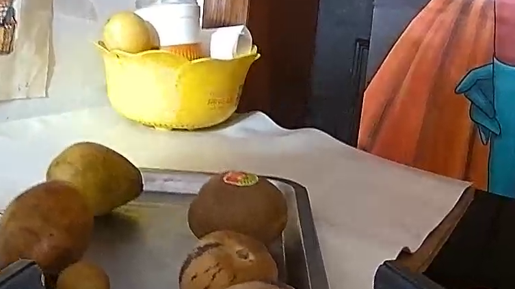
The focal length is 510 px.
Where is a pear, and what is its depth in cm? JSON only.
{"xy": [97, 176], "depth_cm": 35.2}
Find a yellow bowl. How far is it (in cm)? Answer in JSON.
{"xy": [180, 87], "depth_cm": 57.6}
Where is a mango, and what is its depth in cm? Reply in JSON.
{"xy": [42, 225], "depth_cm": 26.4}
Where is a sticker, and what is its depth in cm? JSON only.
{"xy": [240, 180], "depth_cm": 32.0}
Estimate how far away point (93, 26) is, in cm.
67.4
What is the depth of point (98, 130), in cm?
59.6
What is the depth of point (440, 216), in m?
0.427
